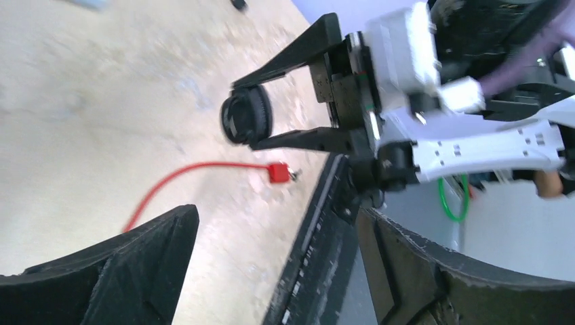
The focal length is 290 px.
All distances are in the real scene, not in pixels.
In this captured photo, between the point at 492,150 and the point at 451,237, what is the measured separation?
530mm

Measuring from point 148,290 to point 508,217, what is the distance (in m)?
2.995

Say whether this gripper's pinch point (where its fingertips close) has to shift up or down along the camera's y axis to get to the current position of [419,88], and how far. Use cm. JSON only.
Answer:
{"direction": "up", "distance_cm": 6.5}

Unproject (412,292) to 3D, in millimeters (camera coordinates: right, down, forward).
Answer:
(35, 37, 83)

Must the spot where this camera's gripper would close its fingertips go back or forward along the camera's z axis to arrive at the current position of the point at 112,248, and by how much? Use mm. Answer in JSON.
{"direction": "back", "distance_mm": 62}

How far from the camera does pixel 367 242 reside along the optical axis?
0.128 m

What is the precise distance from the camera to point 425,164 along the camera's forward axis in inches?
19.07

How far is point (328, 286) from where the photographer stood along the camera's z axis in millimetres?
510

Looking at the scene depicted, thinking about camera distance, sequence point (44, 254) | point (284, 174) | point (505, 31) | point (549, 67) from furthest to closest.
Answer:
point (284, 174) > point (44, 254) > point (549, 67) > point (505, 31)

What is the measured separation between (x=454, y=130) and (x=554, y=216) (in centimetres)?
218.7

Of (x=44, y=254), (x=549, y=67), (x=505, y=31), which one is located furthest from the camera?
(x=44, y=254)

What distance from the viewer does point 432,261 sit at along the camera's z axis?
3.07 inches

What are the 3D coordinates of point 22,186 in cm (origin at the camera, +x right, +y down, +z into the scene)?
(-26.1, 2.2, 28.1)

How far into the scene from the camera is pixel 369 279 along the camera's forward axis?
4.92 inches

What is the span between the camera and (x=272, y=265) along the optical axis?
0.451 m

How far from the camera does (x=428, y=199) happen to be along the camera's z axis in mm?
824

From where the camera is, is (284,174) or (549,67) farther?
(284,174)

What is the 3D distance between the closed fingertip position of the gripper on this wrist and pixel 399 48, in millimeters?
109

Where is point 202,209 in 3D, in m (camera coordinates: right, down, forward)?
(-0.121, 0.063, 0.398)

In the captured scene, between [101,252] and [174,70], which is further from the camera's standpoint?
[174,70]

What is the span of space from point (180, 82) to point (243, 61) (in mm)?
130

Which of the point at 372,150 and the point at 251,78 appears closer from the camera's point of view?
the point at 372,150

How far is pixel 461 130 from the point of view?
0.775 m

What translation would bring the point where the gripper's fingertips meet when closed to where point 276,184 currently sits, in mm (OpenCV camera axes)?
(-17, 11, 345)

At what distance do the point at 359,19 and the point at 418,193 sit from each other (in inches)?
18.58

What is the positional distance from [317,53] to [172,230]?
0.162 metres

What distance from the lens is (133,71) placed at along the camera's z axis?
0.376 m
